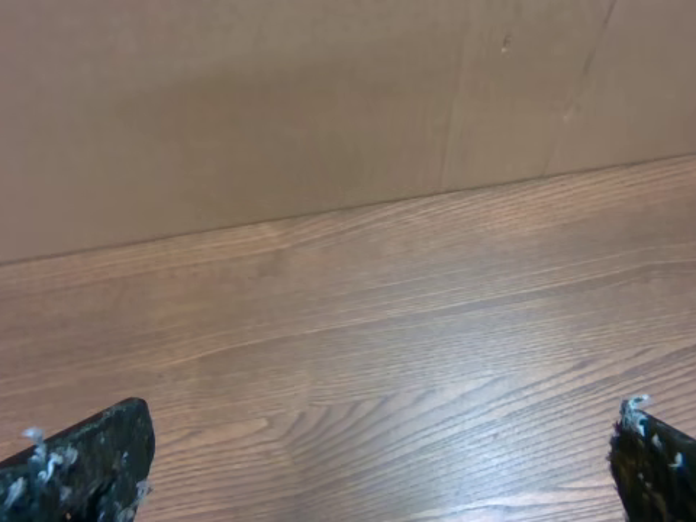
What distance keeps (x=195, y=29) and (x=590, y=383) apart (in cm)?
53.0

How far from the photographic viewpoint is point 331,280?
0.601 metres

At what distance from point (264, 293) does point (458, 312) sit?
9.54 inches

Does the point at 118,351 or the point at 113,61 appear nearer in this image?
the point at 113,61

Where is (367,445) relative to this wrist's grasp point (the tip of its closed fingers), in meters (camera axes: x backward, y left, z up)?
(-0.411, -0.014, -0.165)

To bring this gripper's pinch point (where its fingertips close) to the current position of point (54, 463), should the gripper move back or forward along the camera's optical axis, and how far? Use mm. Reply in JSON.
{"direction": "back", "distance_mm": 23}

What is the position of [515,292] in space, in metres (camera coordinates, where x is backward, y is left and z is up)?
(-0.567, -0.207, -0.038)

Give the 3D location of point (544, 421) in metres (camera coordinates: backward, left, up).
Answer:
(-0.495, -0.214, -0.175)

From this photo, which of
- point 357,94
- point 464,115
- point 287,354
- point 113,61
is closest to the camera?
point 113,61

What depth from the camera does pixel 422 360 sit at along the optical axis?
54.2 centimetres

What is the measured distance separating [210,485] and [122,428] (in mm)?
478

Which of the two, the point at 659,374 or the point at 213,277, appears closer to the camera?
the point at 659,374

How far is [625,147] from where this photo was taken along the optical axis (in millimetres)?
602

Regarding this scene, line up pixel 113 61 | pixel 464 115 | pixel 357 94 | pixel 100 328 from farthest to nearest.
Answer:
1. pixel 100 328
2. pixel 464 115
3. pixel 357 94
4. pixel 113 61

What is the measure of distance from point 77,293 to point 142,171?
202 millimetres

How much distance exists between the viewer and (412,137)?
0.541 metres

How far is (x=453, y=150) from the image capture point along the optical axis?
1.868ft

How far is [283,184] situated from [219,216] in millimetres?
103

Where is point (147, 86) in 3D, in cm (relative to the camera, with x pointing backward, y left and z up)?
(-44.6, 18.2, 16.0)

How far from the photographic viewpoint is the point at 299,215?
65.0 centimetres

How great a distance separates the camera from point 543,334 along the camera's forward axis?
0.539 meters

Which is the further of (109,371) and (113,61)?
(109,371)

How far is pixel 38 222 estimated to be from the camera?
0.599 m

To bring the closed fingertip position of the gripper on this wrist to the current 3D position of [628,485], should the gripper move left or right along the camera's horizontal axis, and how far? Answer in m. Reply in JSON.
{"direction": "right", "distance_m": 0.046}

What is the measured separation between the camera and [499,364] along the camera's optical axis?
0.529 m

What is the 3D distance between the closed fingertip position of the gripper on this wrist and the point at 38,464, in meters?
0.057

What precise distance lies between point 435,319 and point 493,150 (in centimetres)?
22.4
